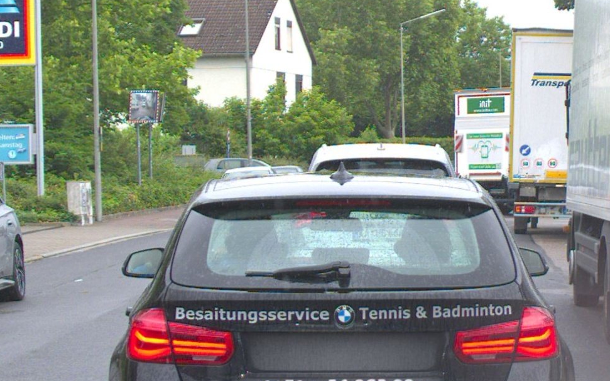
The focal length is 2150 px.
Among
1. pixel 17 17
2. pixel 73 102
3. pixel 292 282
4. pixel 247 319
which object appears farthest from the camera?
pixel 73 102

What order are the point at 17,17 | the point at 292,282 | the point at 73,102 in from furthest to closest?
the point at 73,102 → the point at 17,17 → the point at 292,282

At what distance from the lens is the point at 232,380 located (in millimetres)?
7387

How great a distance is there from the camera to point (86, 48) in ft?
211

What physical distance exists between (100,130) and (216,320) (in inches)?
2133

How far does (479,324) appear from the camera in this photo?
7.37 m

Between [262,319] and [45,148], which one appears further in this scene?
[45,148]

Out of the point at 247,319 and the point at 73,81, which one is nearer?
the point at 247,319

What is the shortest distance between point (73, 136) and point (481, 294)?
51387 mm

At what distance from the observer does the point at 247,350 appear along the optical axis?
24.4 ft

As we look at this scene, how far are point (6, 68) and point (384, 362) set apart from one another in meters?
54.1

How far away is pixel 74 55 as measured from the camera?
61031 mm

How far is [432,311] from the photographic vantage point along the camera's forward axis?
7.41 m

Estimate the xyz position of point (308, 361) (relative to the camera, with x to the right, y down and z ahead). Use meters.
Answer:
(0.01, 0.59, 7.47)

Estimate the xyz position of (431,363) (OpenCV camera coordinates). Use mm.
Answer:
(443, 600, 7515)

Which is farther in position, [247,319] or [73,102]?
[73,102]

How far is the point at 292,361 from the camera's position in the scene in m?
7.47

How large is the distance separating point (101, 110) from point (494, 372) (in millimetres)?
54337

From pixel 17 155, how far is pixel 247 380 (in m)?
45.2

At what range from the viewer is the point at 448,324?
7.39 meters

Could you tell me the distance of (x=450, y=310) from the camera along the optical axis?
722 cm

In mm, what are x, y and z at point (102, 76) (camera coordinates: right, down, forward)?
(-5965, -3336, 63565)

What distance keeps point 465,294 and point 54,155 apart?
148ft
